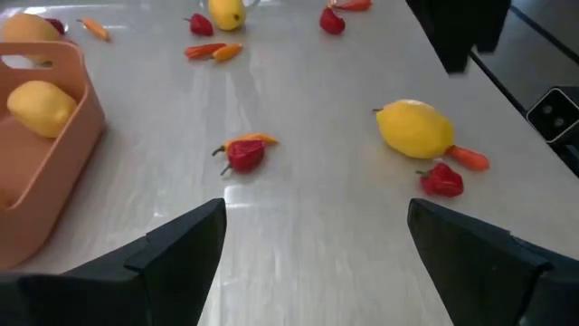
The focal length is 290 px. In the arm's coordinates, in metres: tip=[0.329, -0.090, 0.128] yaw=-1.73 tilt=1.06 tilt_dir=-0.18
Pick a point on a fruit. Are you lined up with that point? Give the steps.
Fruit: pixel (41, 105)
Spot straight below the gripper: (303, 311)
Gap right in the image ≈ -0.241 m
Gap up in the image ≈ 0.163 m
Image right, in the arm's axes = (cos(yaw), sin(yaw)) = (cos(-1.73), sin(-1.73)) = (-0.159, -0.987)
Image up, in the arm's axes = (-sin(yaw), cos(yaw)) = (0.987, -0.159)
Move = gap right * image right + gap up * image up = -0.241 * (-0.159, -0.987) + 0.163 * (0.987, -0.159) = (0.199, 0.212) m
New position = tip + move = (0.329, -0.090) + (0.199, 0.212) = (0.528, 0.122) m
Distance to move = sqrt(0.199^2 + 0.212^2) = 0.291 m
Lined up (within 0.02 m)? 0.291 >= 0.02, so no
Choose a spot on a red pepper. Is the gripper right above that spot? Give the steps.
Red pepper: pixel (441, 180)
Spot straight below the gripper: (303, 311)
Gap right in the image ≈ 0.118 m
Gap up in the image ≈ 0.094 m
Image right, in the arm's axes = (cos(yaw), sin(yaw)) = (cos(-1.73), sin(-1.73)) = (-0.159, -0.987)
Image up, in the arm's axes = (-sin(yaw), cos(yaw)) = (0.987, -0.159)
Move = gap right * image right + gap up * image up = 0.118 * (-0.159, -0.987) + 0.094 * (0.987, -0.159) = (0.074, -0.131) m
New position = tip + move = (0.329, -0.090) + (0.074, -0.131) = (0.403, -0.221) m
Distance to move = sqrt(0.074^2 + (-0.131)^2) = 0.150 m
Lined up (within 0.02 m)? 0.150 >= 0.02, so no
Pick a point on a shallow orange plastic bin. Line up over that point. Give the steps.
Shallow orange plastic bin: pixel (31, 158)
Spot straight below the gripper: (303, 311)
Gap right in the image ≈ -0.266 m
Gap up in the image ≈ 0.138 m
Image right, in the arm's axes = (cos(yaw), sin(yaw)) = (cos(-1.73), sin(-1.73)) = (-0.159, -0.987)
Image up, in the arm's axes = (-sin(yaw), cos(yaw)) = (0.987, -0.159)
Move = gap right * image right + gap up * image up = -0.266 * (-0.159, -0.987) + 0.138 * (0.987, -0.159) = (0.179, 0.241) m
New position = tip + move = (0.329, -0.090) + (0.179, 0.241) = (0.508, 0.151) m
Distance to move = sqrt(0.179^2 + 0.241^2) = 0.300 m
Lined up before the move (within 0.02 m)? 0.300 >= 0.02, so no
